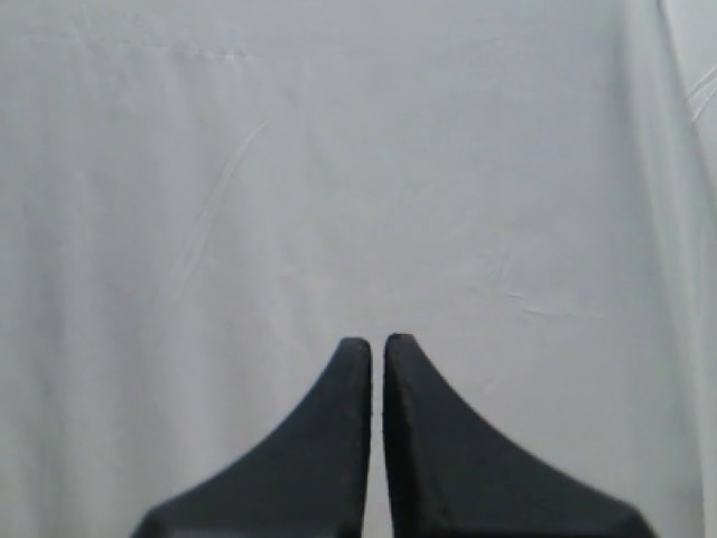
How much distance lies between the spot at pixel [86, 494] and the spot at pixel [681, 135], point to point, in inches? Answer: approx. 36.7 inches
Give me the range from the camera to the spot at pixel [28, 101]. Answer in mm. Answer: approx. 867 millimeters
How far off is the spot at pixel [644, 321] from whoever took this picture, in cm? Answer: approx. 72.0 centimeters
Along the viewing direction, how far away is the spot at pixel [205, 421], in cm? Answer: approx. 76.1 centimeters
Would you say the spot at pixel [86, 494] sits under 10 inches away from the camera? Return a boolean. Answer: false
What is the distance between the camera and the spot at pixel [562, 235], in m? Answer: approx. 0.750 meters
